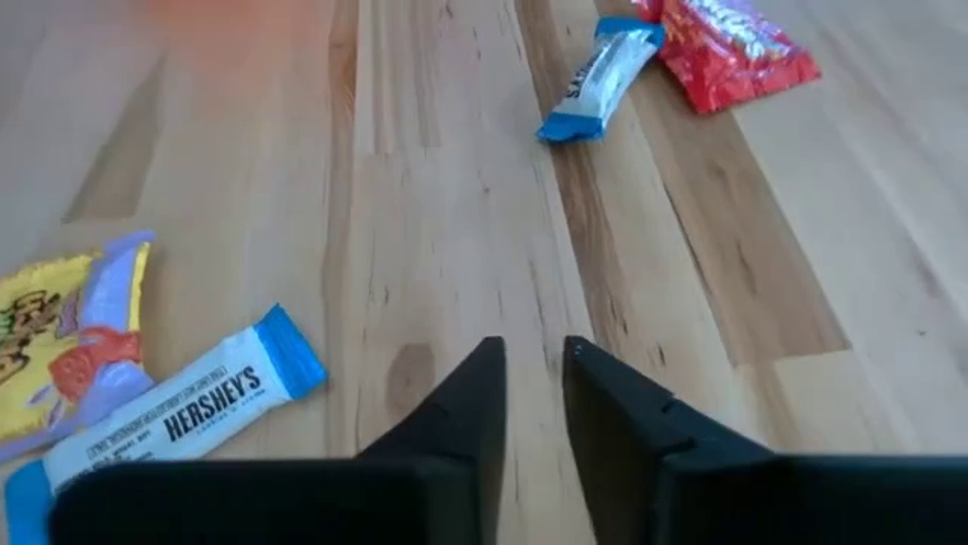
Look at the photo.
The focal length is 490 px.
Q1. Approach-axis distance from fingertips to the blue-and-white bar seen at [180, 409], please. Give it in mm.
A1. 36 mm

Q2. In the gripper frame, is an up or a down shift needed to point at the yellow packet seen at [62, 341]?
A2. down

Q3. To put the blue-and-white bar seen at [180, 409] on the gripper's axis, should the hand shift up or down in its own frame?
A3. down

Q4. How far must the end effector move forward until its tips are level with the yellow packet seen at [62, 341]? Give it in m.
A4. 0.045 m

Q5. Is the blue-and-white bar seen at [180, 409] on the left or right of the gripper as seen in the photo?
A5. left

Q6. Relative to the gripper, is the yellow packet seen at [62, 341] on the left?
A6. yes

